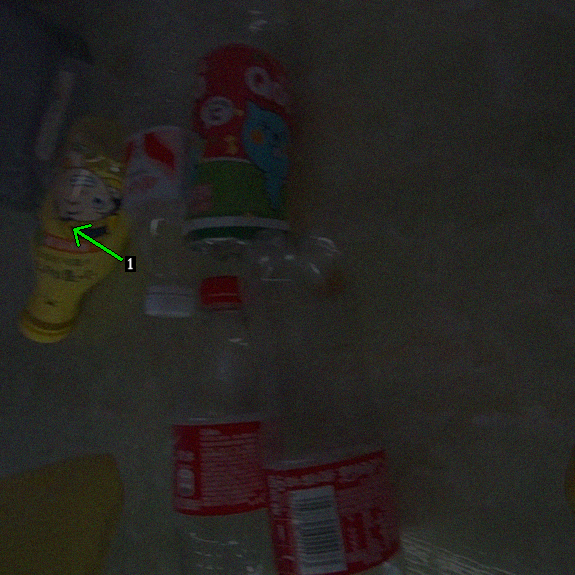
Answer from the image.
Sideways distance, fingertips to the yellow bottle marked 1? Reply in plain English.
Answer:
Best guess: 7.8 inches to the left.
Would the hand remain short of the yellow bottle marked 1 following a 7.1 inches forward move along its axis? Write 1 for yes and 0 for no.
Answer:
1
